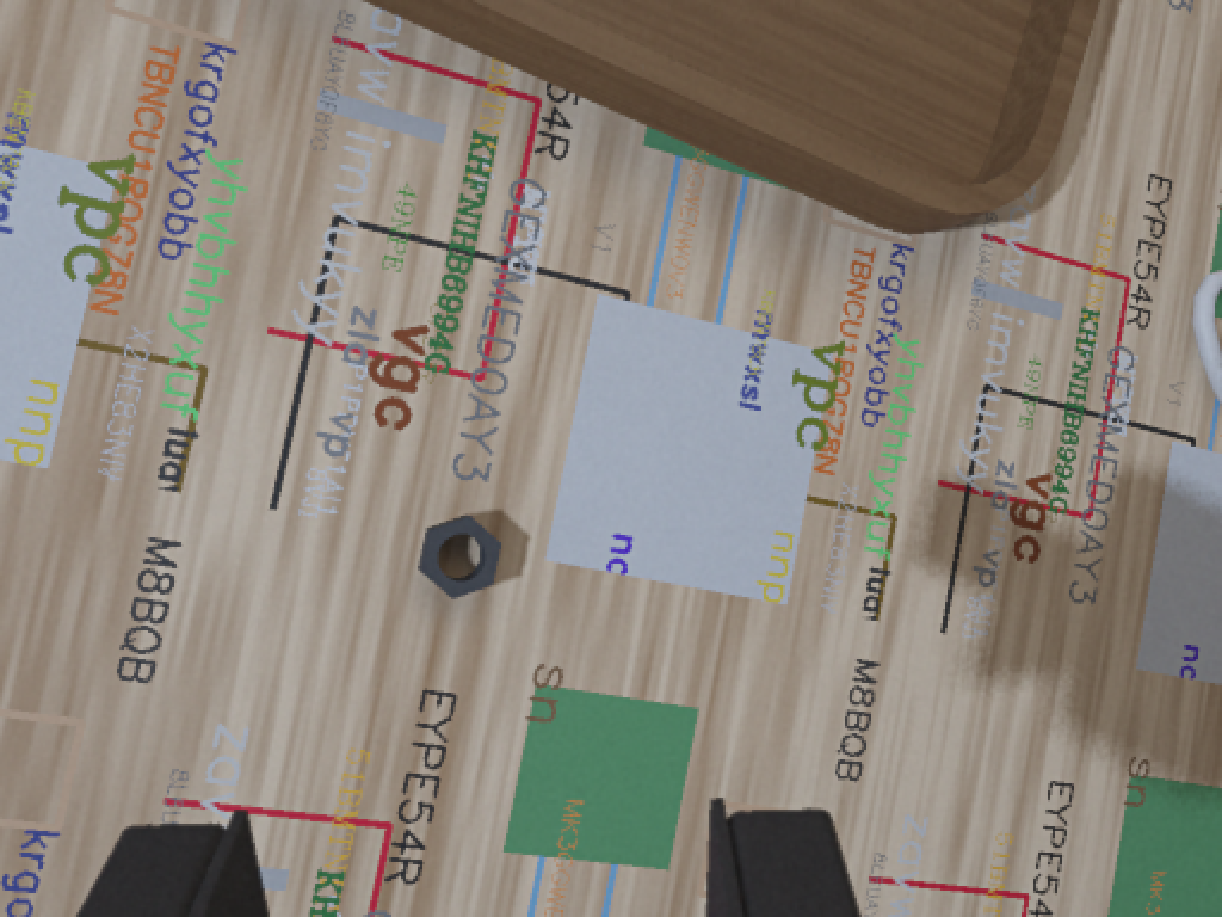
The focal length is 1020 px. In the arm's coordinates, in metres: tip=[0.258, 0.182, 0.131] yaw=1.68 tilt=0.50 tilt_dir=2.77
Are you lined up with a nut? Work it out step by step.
Nut: at (480, 571)
Going straight down, the gripper lands at: (382, 611)
Gap right in the image ~ 0.025 m
Gap up in the image ~ 0.010 m
Image right, in the arm's axes = (cos(yaw), sin(yaw)) = (cos(1.68), sin(1.68)) = (-0.109, 0.994)
Image up, in the arm's axes = (-sin(yaw), cos(yaw)) = (-0.994, -0.109)
Move = gap right * image right + gap up * image up = 0.025 * (-0.109, 0.994) + 0.010 * (-0.994, -0.109) = (-0.013, 0.024) m
Goal = tip + move = (0.258, 0.182) + (-0.013, 0.024) = (0.245, 0.206) m
Distance to move = sqrt((-0.013)**2 + 0.024**2) = 0.027 m
Lined up (within 0.02 m)? 0.027 >= 0.02, so no
